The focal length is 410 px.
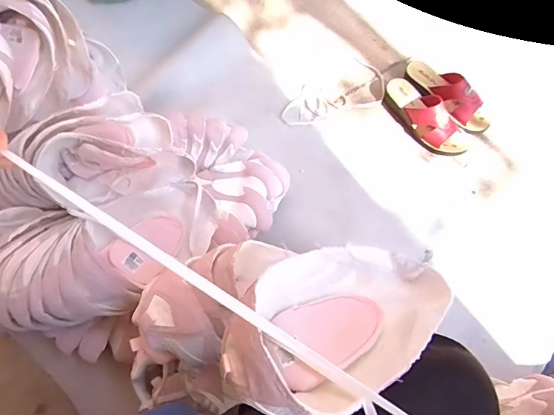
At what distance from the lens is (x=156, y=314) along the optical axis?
481 mm

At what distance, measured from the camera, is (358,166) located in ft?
2.893

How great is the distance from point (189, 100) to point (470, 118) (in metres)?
0.626

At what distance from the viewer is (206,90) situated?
93.2 centimetres

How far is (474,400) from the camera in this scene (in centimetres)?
37.4

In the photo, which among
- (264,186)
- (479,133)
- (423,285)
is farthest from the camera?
(479,133)

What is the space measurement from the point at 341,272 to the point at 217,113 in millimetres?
601

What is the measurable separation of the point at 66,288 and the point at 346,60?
802 mm

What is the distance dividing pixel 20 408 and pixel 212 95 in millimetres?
707

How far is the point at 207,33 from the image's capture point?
0.968 metres

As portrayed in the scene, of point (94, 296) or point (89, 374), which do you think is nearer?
point (94, 296)

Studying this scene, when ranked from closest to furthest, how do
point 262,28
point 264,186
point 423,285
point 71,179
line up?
point 423,285 < point 71,179 < point 264,186 < point 262,28

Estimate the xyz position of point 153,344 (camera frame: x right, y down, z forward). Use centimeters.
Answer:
(-14.6, 16.2, 48.8)

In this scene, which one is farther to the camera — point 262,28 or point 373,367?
point 262,28

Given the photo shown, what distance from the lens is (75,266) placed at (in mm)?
563

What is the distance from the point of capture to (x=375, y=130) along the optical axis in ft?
3.015

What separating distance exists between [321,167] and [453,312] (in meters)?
0.384

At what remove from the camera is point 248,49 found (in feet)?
3.232

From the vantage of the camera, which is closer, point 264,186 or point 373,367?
point 373,367

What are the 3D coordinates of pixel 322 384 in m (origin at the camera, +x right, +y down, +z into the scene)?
(0.040, 0.157, 0.365)

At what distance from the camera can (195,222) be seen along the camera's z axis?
637mm

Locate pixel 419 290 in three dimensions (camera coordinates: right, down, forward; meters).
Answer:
(0.142, 0.083, 0.410)

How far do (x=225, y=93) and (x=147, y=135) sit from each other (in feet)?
1.067
